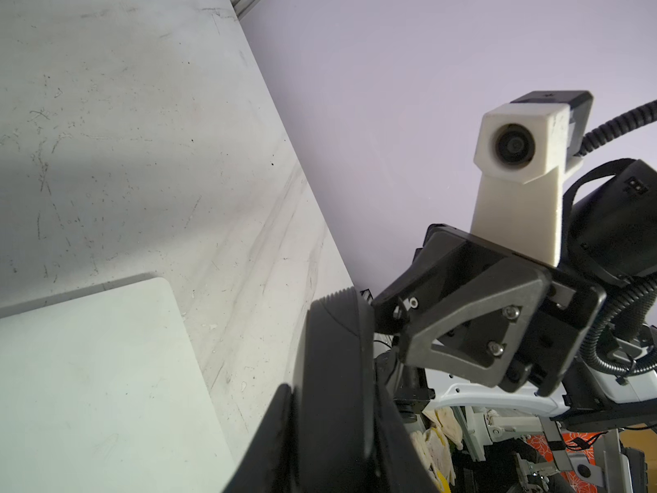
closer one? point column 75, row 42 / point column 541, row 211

point column 541, row 211

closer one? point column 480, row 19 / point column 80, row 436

point column 80, row 436

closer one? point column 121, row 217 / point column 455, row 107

point column 121, row 217

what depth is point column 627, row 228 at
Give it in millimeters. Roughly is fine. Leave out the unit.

167

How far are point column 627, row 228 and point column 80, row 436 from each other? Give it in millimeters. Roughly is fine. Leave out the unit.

371

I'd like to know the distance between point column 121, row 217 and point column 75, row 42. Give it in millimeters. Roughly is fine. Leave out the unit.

177

